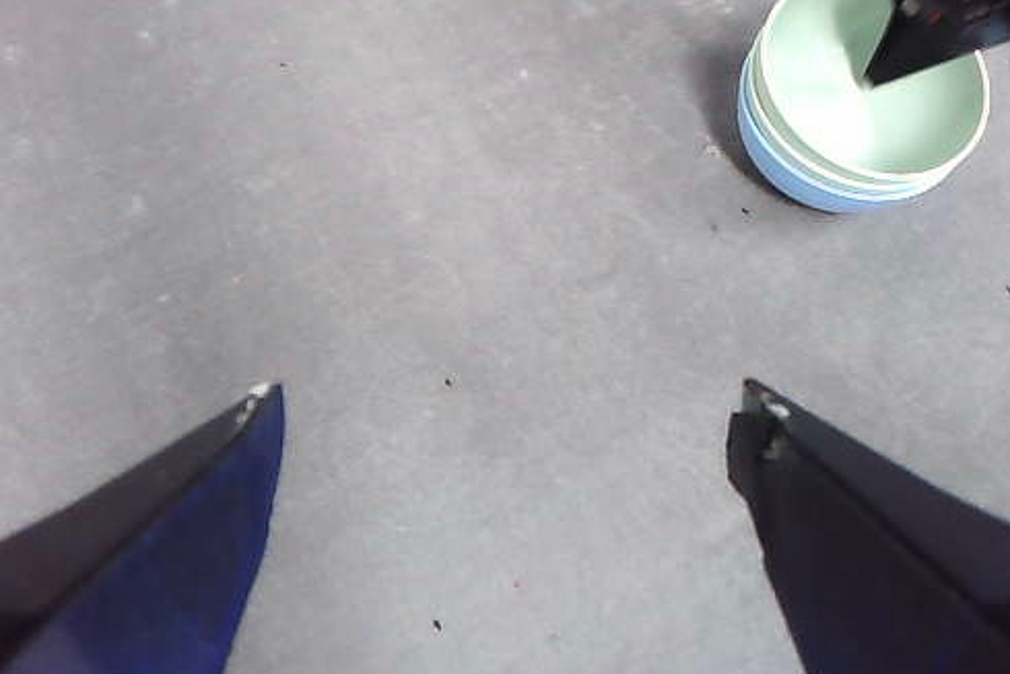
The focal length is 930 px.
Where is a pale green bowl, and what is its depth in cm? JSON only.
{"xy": [903, 130], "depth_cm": 57.3}
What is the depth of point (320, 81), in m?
0.609
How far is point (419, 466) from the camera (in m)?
0.493
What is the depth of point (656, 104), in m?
0.623
